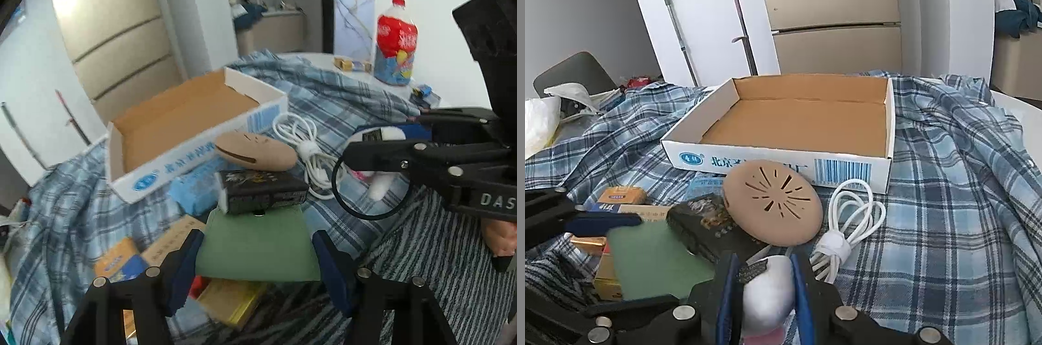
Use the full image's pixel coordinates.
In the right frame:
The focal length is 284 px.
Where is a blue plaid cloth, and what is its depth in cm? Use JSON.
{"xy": [967, 228], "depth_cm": 18.2}
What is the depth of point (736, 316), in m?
0.087
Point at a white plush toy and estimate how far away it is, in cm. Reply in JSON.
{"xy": [767, 286], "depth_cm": 9.5}
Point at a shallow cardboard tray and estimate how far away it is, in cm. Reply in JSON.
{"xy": [784, 160], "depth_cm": 23.9}
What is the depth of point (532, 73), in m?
1.773
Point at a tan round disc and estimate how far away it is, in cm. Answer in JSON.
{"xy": [773, 207], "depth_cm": 20.3}
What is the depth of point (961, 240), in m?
0.176
